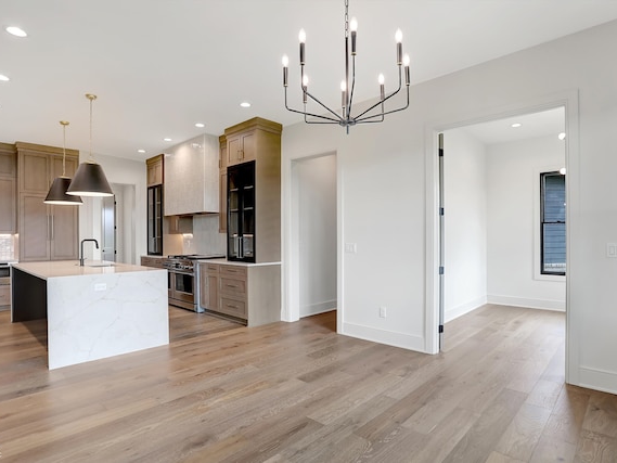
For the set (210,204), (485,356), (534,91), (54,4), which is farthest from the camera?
(210,204)

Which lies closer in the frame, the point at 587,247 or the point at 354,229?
the point at 587,247

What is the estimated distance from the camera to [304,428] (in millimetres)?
2292

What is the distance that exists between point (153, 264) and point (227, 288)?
2289mm

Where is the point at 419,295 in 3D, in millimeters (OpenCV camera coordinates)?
(1168, 674, 3807)

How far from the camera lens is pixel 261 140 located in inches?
200

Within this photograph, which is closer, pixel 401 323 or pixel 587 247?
pixel 587 247

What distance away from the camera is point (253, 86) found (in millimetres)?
3911

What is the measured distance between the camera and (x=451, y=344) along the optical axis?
4.04 metres

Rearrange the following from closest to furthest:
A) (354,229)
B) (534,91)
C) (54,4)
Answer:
(54,4) → (534,91) → (354,229)

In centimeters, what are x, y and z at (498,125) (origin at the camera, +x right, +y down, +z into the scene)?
(279, -156, 529)

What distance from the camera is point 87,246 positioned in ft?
22.5

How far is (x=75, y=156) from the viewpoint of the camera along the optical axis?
670 cm

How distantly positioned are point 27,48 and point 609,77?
469 cm

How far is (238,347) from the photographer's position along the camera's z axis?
3.98m

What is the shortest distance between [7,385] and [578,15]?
5.29 metres

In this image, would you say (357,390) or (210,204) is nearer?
(357,390)

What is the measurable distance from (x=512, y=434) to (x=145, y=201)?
7417mm

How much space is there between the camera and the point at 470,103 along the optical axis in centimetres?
345

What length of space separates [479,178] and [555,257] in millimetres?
1762

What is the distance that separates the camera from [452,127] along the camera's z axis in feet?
11.9

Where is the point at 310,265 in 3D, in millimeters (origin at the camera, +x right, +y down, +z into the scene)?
(36, 516, 5578)

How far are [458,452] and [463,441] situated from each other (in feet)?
0.44
